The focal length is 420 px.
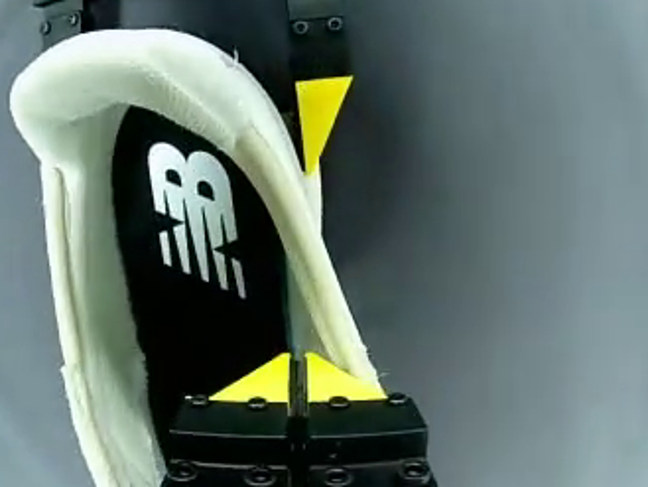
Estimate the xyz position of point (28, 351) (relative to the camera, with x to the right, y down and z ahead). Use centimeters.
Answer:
(-15.6, 6.3, 17.7)

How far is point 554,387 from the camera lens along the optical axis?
8.19 inches

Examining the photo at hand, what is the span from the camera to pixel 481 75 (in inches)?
7.19

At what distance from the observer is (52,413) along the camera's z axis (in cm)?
18.2

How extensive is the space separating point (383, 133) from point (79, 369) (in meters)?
0.152

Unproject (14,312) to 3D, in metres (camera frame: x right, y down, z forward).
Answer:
(-0.161, 0.042, 0.174)

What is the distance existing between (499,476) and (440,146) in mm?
199

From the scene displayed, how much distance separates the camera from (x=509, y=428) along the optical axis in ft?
0.682

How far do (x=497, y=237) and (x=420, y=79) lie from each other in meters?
0.084

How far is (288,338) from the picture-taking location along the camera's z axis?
0.155m

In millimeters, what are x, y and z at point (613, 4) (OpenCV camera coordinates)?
(190, -144, 186)

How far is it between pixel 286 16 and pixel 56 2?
0.105m

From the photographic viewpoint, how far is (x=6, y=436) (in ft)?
0.593

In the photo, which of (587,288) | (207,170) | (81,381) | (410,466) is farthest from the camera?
(587,288)

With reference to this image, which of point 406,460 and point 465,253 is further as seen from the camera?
point 465,253

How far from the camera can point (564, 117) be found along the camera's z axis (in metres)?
0.189

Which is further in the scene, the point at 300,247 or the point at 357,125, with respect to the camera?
the point at 357,125

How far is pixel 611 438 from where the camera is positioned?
222 millimetres

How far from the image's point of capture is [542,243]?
19.6 cm

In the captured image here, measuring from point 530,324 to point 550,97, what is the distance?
12.0cm

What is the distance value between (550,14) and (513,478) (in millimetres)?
276

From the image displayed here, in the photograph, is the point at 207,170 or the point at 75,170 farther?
the point at 207,170

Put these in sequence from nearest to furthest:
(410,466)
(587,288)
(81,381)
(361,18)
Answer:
(410,466) < (81,381) < (361,18) < (587,288)
